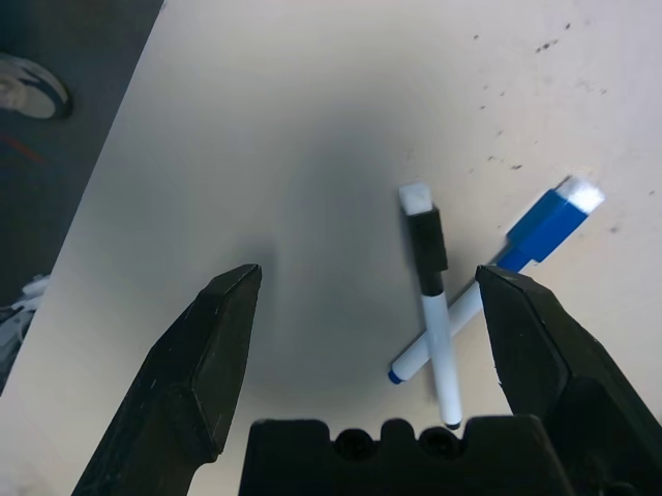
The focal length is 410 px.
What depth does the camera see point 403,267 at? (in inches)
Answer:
6.4 inches from the camera.
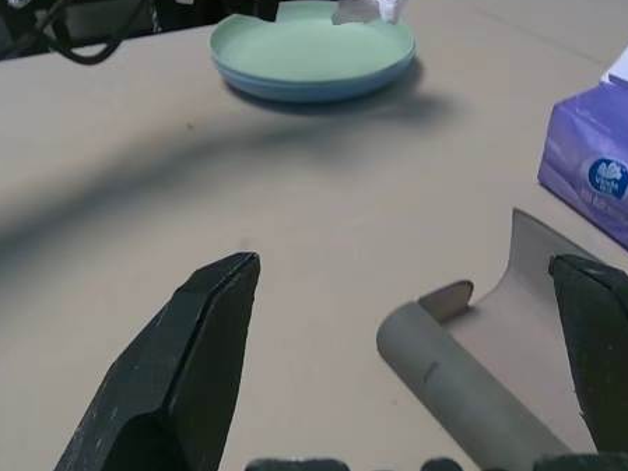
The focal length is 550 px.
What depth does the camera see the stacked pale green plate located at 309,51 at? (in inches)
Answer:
20.7 inches from the camera.
